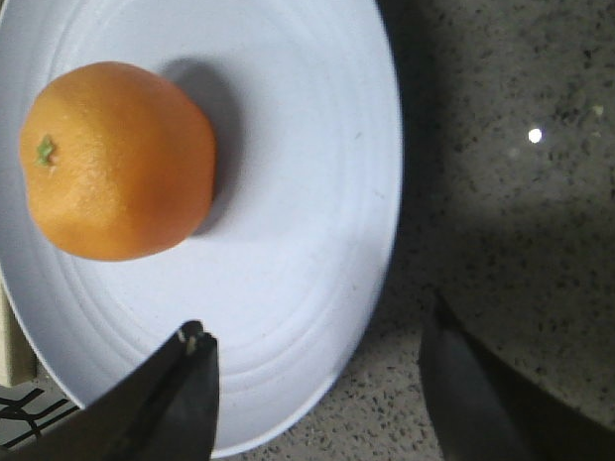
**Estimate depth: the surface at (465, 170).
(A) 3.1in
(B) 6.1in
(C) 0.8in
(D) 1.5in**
(B) 6.1in

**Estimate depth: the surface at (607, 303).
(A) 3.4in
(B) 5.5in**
(B) 5.5in

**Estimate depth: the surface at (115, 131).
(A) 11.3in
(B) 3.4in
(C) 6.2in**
(C) 6.2in

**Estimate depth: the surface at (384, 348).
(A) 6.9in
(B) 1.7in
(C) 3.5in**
(A) 6.9in

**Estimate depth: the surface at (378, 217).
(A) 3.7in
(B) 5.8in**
(B) 5.8in

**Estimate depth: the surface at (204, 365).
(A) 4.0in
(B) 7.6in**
(A) 4.0in

